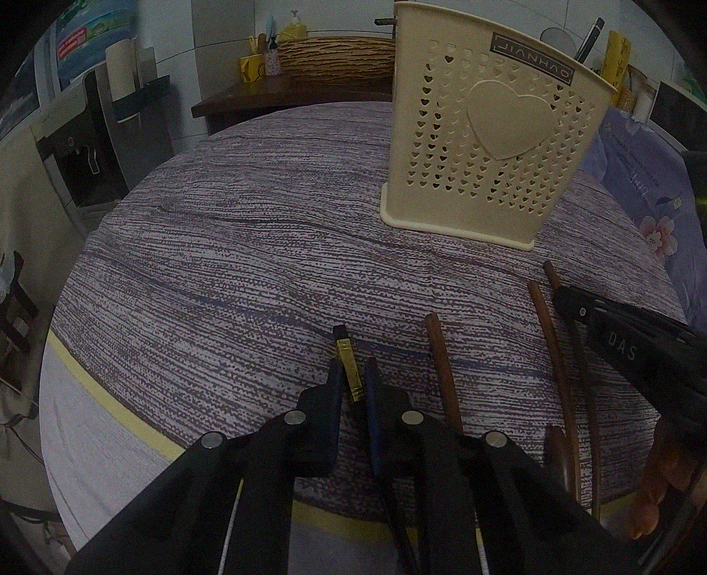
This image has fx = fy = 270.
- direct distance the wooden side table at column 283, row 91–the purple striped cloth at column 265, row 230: 558 mm
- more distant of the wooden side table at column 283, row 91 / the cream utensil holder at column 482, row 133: the wooden side table
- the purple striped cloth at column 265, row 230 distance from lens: 186 mm
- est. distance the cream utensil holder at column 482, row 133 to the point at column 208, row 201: 222 mm
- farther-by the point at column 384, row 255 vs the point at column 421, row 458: 110 mm
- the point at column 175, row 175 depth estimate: 243 mm
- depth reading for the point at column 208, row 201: 208 mm
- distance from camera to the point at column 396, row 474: 67 mm
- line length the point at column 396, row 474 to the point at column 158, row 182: 353 mm
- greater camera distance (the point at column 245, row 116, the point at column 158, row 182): the point at column 245, row 116
